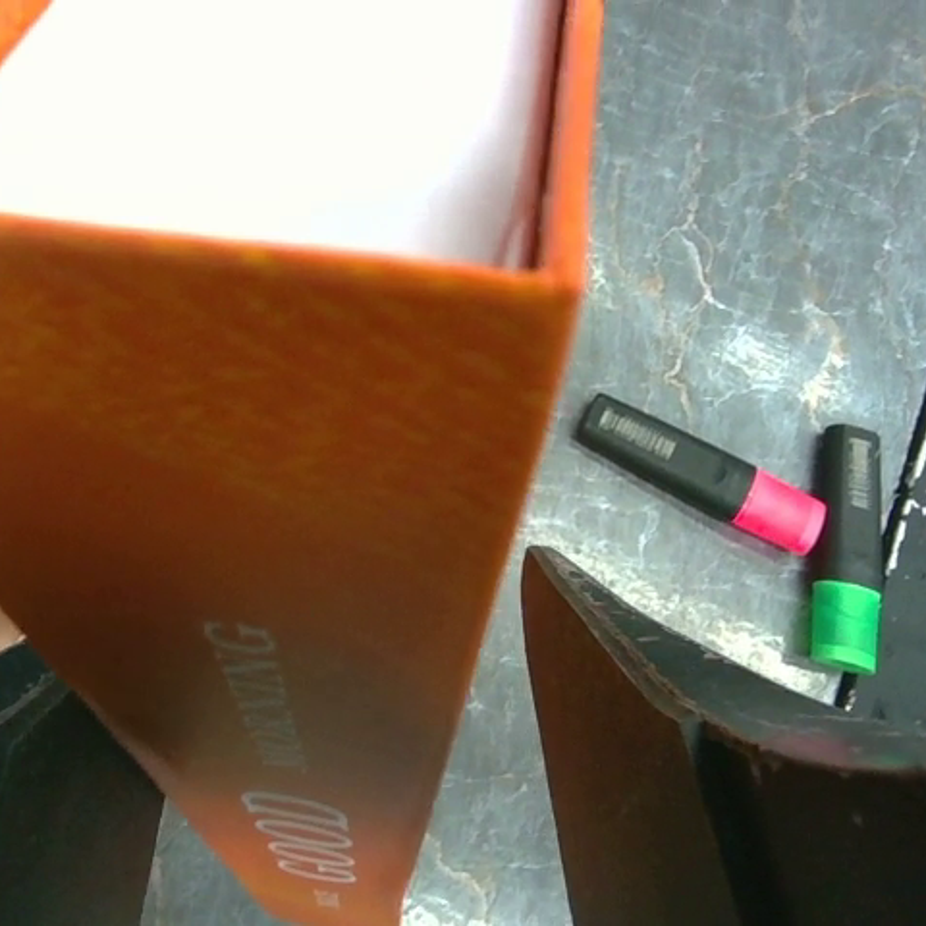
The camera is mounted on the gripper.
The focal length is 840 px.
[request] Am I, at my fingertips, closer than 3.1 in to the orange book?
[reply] no
